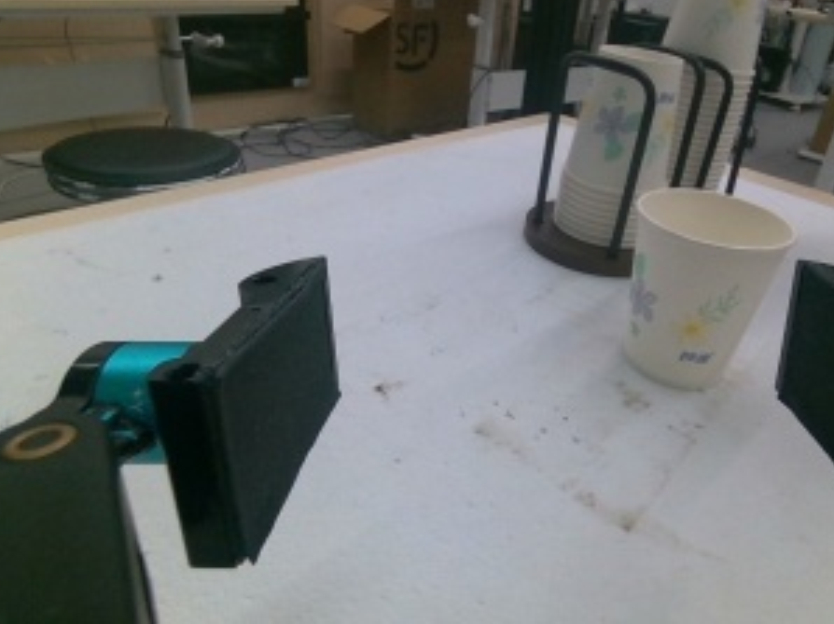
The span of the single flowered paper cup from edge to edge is 6.0 cm.
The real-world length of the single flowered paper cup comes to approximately 9.8 cm.
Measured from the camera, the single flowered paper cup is 26.4 cm away.
